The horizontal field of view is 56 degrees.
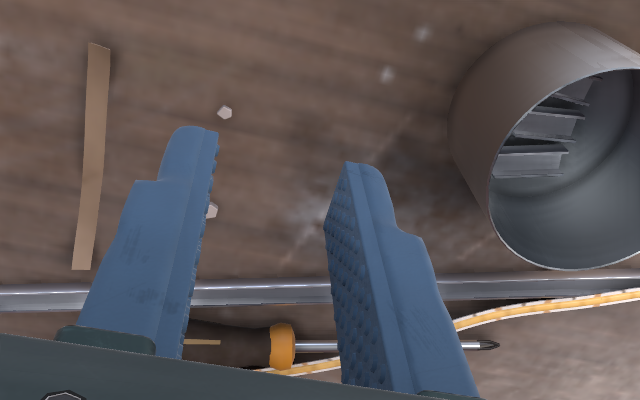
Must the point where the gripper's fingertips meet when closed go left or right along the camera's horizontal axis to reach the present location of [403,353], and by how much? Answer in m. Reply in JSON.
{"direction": "right", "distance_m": 0.025}

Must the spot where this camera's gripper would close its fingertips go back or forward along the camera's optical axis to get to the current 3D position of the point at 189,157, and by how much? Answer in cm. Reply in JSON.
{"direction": "back", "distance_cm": 2.4}

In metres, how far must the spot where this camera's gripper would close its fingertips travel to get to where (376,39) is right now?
0.107

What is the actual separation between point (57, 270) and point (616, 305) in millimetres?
279

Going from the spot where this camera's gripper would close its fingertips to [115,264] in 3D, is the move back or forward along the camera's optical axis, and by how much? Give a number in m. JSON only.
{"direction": "back", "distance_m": 0.059}

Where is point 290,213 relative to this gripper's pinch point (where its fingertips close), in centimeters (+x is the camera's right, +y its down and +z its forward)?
(-0.2, 1.1, 12.1)

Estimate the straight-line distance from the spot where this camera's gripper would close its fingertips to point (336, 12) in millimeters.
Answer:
103

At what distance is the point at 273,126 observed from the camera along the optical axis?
9.89 inches

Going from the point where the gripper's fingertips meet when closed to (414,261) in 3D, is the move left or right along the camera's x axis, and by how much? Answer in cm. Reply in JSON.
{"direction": "right", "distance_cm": 3.0}

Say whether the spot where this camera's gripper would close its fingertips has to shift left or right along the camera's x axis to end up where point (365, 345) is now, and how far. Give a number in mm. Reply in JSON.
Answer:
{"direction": "right", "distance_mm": 19}

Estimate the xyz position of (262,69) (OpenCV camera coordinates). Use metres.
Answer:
(-0.023, -0.051, 0.239)

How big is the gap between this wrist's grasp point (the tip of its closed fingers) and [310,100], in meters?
0.101

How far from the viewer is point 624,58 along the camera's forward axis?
0.645 ft

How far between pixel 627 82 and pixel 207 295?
20.9cm

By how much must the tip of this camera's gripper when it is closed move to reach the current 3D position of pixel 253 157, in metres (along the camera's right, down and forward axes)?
(-0.017, -0.013, 0.106)

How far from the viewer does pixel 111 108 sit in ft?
0.796

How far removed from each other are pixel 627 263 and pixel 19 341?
0.303m

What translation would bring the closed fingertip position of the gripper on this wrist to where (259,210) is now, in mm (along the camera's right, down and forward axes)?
(-16, 10, 119)

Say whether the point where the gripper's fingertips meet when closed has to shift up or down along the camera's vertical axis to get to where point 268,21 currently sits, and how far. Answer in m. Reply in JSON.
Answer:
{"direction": "up", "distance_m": 0.063}

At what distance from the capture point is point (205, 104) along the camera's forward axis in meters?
0.244
